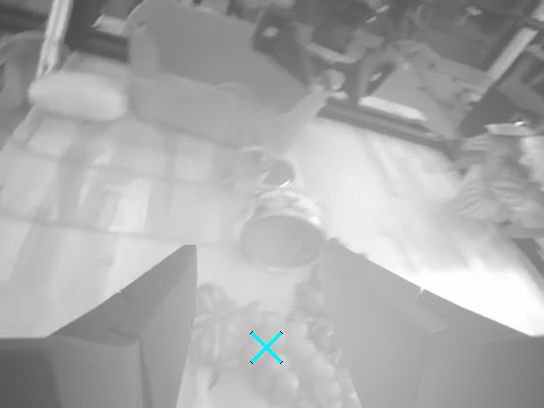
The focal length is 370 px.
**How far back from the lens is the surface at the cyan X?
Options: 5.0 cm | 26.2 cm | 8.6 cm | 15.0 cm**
26.2 cm

